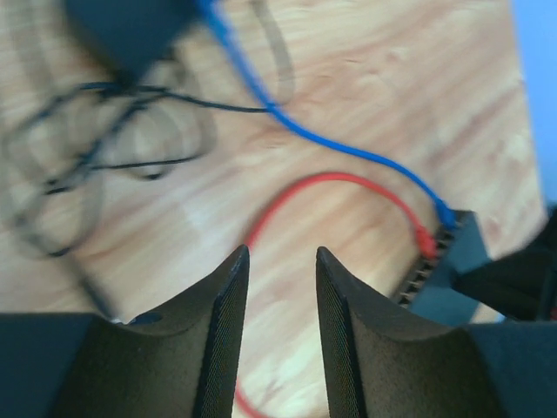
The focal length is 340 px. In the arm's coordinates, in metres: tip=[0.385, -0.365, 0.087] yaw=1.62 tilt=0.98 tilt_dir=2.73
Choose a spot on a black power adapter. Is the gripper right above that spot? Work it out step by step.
Black power adapter: at (128, 34)
Going straight down, the gripper lands at: (215, 241)
Error right in the image ≈ -0.056 m
Error up in the image ≈ 0.099 m
Image right, in the arm's axes = (cos(yaw), sin(yaw)) = (cos(1.62), sin(1.62)) = (-0.049, 0.999)
Image up, in the arm's axes = (-sin(yaw), cos(yaw)) = (-0.999, -0.049)
Move = error right × image right + error up × image up = -0.056 × (-0.049, 0.999) + 0.099 × (-0.999, -0.049) = (-0.096, -0.061) m
Goal = tip + move = (0.385, -0.365) + (-0.096, -0.061) = (0.289, -0.426) m
Distance to move = √((-0.096)² + (-0.061)²) = 0.114 m
Lined up (within 0.02 m)? 0.114 ≥ 0.02, so no
